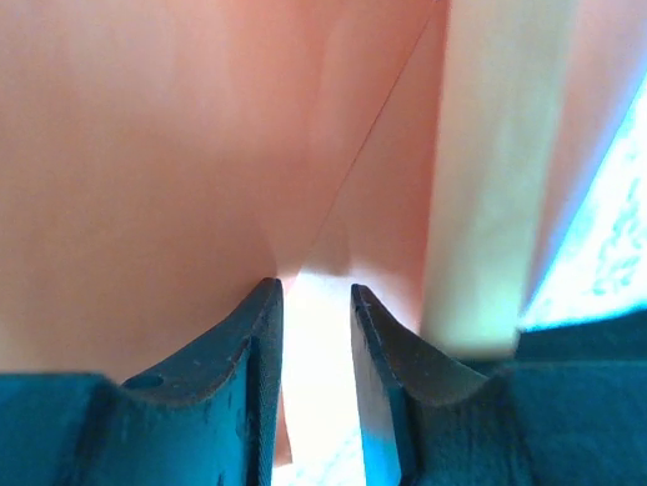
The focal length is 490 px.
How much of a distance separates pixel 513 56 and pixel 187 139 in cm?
12.2

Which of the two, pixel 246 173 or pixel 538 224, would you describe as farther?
pixel 538 224

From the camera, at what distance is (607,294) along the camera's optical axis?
35.4cm

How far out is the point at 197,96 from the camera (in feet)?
0.361

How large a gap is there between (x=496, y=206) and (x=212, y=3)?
0.142m

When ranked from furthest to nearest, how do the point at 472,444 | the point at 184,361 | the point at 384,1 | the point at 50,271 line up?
the point at 384,1, the point at 50,271, the point at 184,361, the point at 472,444

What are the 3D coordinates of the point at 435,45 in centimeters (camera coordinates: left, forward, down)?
(-3.4, 14.9, -6.1)

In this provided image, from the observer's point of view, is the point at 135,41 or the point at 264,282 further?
the point at 264,282

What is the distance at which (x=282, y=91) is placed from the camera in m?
0.122

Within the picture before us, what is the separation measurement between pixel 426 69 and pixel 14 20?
11.0 cm

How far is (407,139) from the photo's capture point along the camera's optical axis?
0.154m

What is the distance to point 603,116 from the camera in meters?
0.250

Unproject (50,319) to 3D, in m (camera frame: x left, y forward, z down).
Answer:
(0.064, 0.113, 0.018)

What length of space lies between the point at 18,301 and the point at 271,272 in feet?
0.210

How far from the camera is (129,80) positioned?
0.101 meters

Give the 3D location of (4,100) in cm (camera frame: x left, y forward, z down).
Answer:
(6.2, 9.1, -2.7)

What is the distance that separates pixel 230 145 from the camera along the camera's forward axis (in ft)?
0.390

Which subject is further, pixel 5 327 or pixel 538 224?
pixel 538 224

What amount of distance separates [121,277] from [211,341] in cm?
3.6

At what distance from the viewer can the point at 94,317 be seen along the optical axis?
4.67 inches

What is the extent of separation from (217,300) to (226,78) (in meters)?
0.060

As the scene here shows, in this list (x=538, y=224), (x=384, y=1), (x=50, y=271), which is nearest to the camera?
(x=50, y=271)

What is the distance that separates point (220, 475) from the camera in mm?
60
